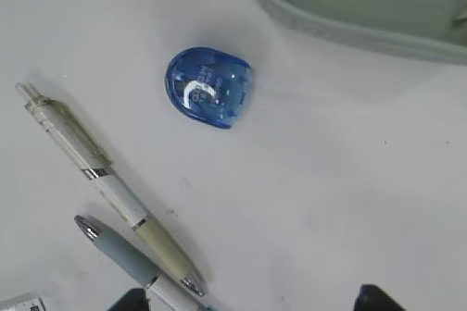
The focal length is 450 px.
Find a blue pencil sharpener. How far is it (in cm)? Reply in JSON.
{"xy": [208, 80], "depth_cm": 22.8}
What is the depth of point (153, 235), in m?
0.251
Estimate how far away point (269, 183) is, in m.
0.256
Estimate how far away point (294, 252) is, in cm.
26.4
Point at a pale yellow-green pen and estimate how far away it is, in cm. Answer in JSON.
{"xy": [51, 113], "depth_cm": 23.9}
